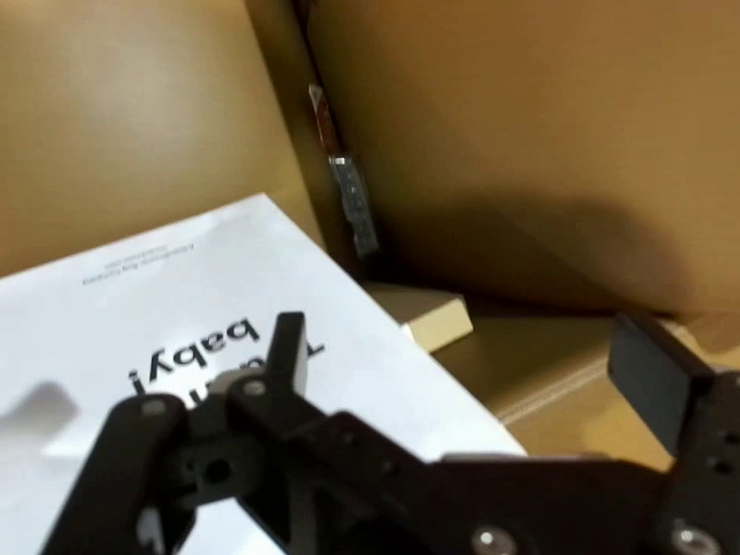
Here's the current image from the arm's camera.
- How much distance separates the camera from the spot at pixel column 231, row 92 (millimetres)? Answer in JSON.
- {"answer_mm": 465}
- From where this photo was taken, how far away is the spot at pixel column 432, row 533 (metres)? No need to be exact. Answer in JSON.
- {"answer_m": 0.07}
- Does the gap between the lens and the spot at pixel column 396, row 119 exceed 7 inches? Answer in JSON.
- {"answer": true}
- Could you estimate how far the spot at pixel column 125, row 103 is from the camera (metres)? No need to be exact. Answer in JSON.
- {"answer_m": 0.43}
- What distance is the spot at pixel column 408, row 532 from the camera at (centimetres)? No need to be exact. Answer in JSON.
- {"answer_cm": 7}
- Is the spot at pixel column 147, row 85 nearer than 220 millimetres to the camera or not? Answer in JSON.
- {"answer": false}
